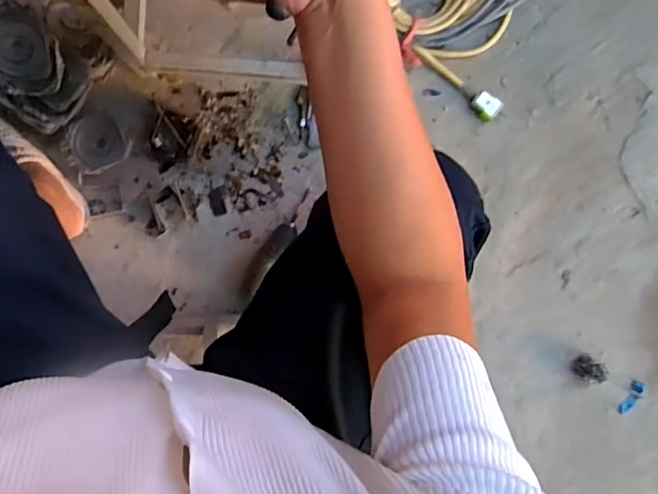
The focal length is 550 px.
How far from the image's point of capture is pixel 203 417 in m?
0.321

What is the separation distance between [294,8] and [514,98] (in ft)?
2.305

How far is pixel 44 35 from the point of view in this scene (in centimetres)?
71.3

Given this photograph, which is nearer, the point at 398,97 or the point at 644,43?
the point at 398,97

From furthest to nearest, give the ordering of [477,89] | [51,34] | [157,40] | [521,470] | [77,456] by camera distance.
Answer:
[477,89] → [157,40] → [51,34] → [521,470] → [77,456]

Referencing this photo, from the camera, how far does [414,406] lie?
317 millimetres

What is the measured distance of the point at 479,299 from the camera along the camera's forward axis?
1016mm

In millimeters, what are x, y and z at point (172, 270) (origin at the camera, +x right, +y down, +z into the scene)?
(-262, 39, 910)

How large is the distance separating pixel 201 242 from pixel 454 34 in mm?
542

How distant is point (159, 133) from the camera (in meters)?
0.873

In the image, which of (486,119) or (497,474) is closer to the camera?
(497,474)

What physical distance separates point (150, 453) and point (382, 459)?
130mm

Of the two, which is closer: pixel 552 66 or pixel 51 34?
pixel 51 34

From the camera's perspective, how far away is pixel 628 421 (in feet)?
3.326

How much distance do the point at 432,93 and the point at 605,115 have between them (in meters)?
0.299

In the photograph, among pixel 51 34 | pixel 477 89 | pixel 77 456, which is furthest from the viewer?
pixel 477 89

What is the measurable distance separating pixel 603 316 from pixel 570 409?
17.4 cm

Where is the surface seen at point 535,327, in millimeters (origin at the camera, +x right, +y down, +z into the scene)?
(362, 142, 1006)

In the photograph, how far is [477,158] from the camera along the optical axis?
967mm

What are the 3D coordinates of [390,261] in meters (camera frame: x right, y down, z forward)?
(0.041, 0.010, 0.377)

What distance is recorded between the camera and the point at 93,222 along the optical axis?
0.887 metres

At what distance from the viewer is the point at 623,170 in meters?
0.990

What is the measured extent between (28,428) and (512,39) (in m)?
0.939
